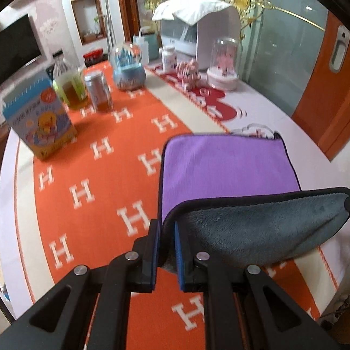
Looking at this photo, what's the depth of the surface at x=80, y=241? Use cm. 22.6
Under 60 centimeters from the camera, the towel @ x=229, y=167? yes
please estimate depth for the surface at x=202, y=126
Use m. 0.359
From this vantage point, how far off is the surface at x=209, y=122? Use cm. 36.7
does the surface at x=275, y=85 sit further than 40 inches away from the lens no
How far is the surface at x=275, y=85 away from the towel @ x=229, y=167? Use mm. 509
